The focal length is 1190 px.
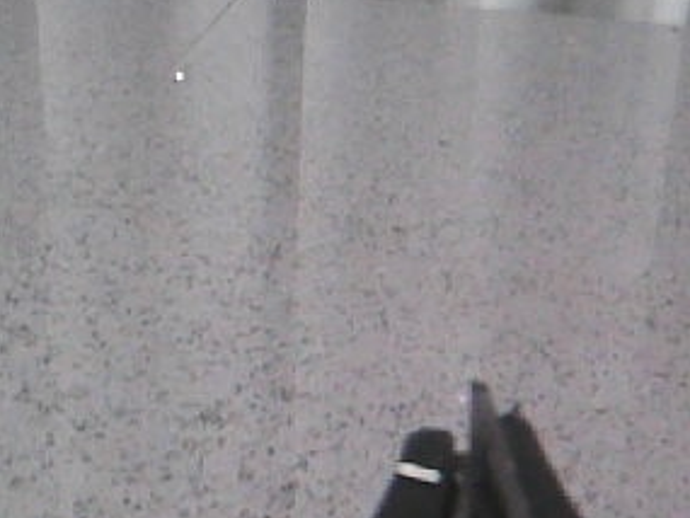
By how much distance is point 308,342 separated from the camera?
347 mm

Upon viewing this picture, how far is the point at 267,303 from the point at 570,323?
9.3cm

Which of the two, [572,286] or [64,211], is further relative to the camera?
[64,211]

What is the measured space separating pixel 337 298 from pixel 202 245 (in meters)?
0.06

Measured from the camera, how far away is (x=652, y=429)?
1.027 feet

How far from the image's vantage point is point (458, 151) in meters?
0.49

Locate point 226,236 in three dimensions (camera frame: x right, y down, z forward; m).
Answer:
(-0.040, -0.008, 0.411)

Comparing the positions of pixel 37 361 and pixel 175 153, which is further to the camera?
pixel 175 153

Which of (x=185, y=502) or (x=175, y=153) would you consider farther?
(x=175, y=153)

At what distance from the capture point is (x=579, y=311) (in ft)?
1.22

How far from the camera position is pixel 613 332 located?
360 millimetres

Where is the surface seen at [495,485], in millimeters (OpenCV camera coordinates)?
(12, 19, 99)

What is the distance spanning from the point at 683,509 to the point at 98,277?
192mm

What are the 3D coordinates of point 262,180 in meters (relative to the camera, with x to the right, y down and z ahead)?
(-0.031, -0.030, 0.457)

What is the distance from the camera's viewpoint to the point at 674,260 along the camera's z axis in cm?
40.9

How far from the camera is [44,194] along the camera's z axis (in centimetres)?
43.7

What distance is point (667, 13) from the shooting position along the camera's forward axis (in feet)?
2.38

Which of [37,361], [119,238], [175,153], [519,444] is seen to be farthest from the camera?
[175,153]

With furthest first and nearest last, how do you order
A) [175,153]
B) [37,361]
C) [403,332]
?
[175,153] → [403,332] → [37,361]

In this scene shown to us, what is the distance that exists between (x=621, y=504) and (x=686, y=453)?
30mm

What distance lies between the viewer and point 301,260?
39.6 centimetres

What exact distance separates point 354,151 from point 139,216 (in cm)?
10.4

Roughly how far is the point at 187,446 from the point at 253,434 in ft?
0.05
